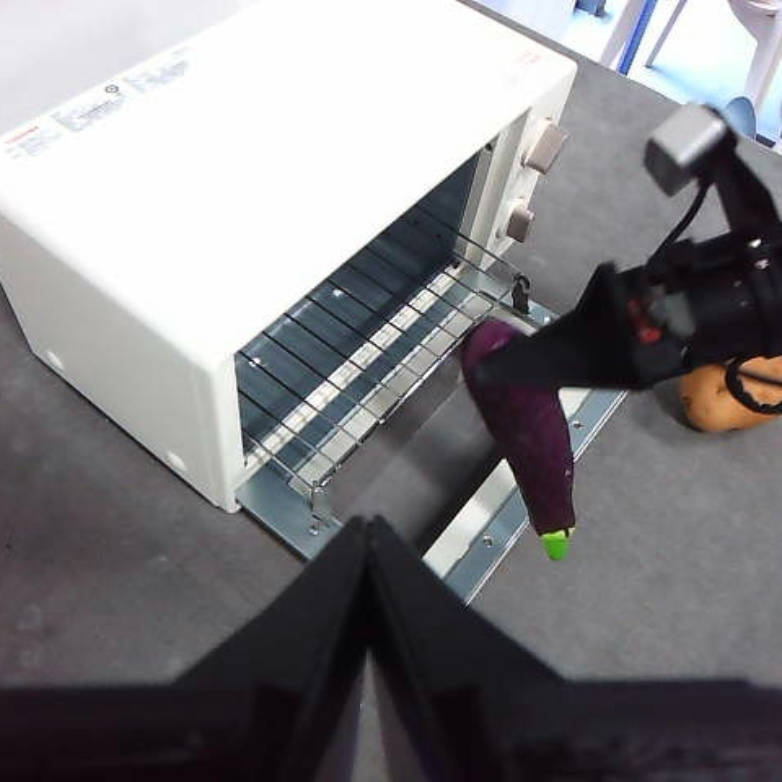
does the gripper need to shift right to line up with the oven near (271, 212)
No.
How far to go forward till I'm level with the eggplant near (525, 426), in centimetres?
Approximately 25.8cm.
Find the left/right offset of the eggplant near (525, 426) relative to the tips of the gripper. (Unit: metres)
Right: 0.084m.
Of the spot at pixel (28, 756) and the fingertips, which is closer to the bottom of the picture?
The spot at pixel (28, 756).
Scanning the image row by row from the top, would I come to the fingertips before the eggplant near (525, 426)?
No.
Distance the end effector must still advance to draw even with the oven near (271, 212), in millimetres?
Approximately 310mm.
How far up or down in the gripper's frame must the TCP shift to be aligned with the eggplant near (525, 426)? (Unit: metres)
Down: 0.084m.
